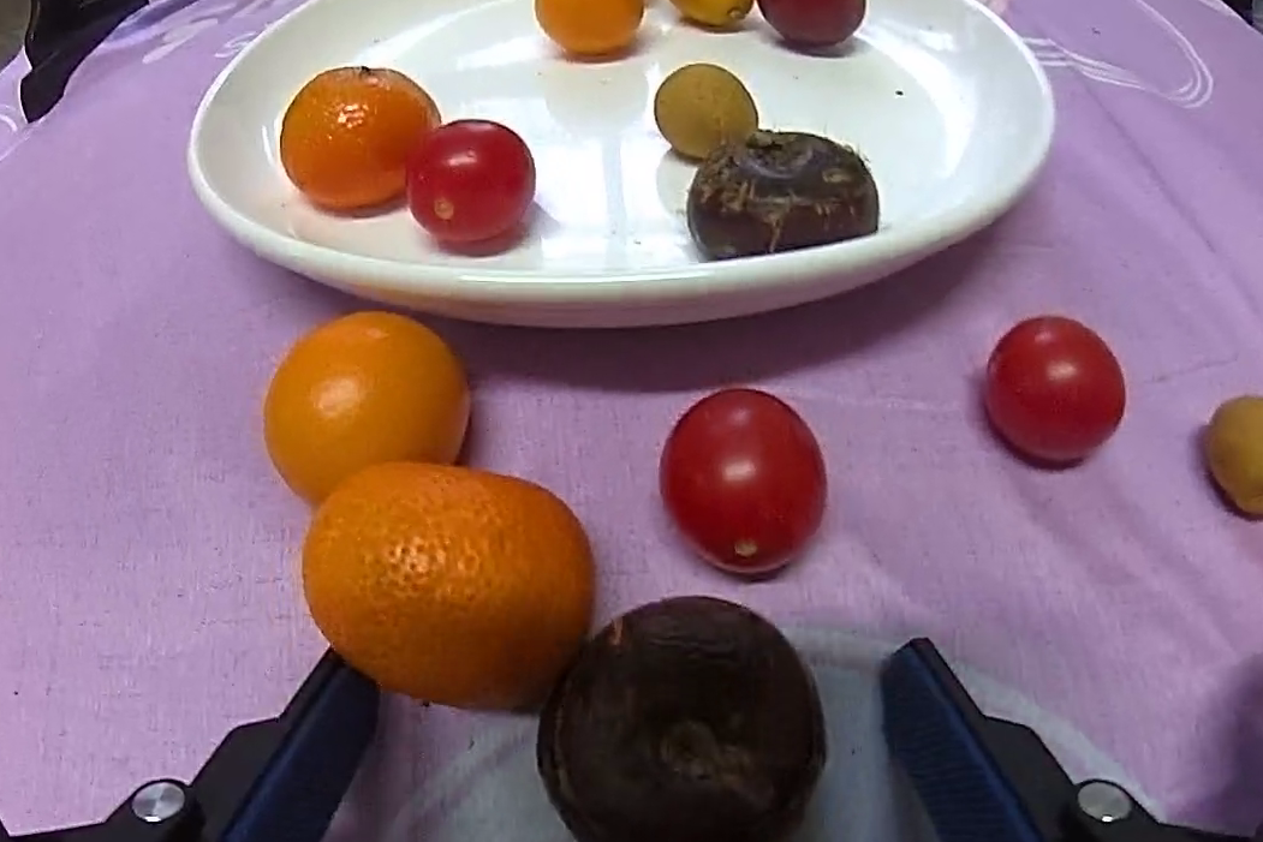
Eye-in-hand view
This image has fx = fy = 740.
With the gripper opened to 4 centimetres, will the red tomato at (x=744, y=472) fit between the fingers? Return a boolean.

True

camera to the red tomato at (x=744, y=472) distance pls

11.3 centimetres

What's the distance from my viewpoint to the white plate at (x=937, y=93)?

20.5 centimetres

